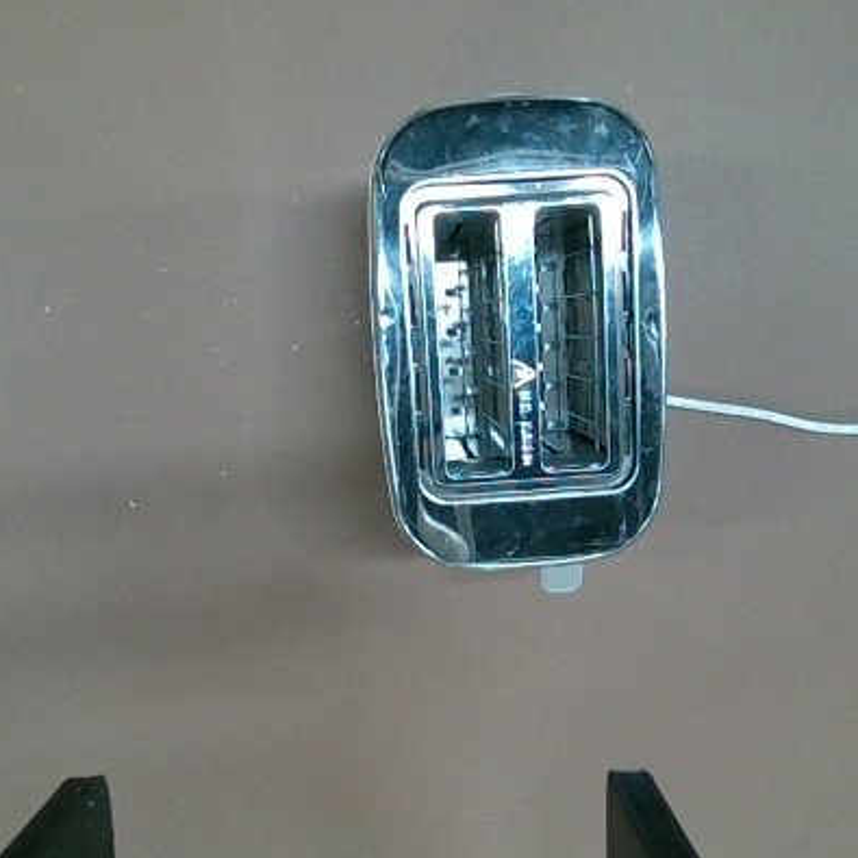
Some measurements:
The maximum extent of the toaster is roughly 245 millimeters.
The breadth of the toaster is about 153 millimeters.
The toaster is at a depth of 443 millimeters.
